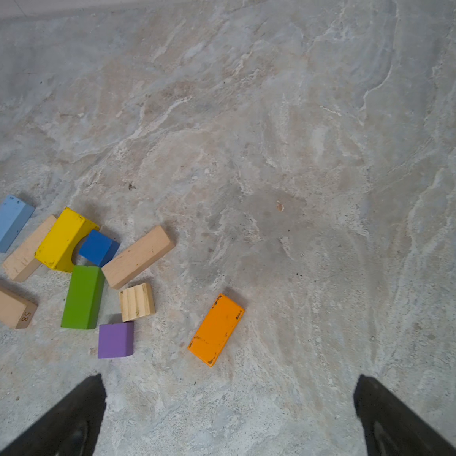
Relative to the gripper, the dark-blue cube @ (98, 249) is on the left.
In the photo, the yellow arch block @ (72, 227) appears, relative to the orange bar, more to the left.
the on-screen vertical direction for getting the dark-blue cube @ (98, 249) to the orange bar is down
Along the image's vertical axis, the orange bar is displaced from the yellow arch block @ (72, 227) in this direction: down.
